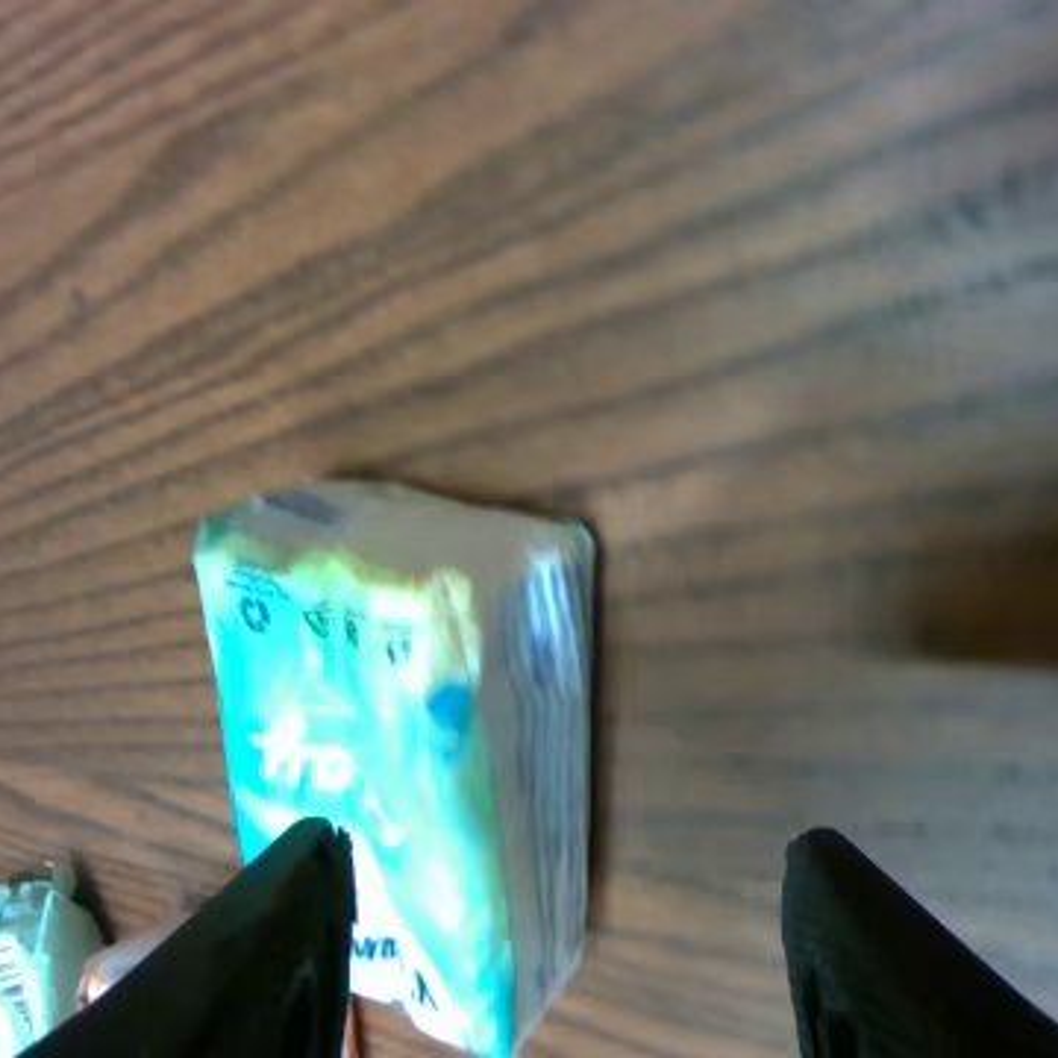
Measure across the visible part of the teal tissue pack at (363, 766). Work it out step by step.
Physical span: about 5.2 cm
Endpoints: (224, 763), (588, 772)
Apparent span = sqrt((588 - 224)^2 + (772 - 763)^2) = 364 px
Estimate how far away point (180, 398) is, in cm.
16.3
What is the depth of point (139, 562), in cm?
18.4
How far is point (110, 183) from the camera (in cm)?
15.7
